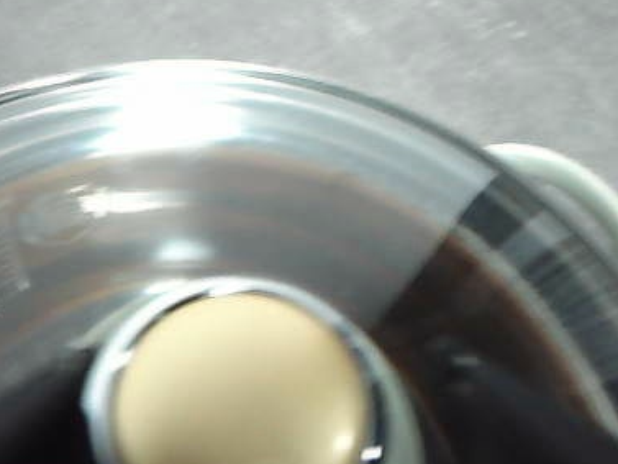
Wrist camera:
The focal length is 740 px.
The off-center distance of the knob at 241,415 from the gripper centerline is 0.4cm left.
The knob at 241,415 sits 11.1cm from the camera.
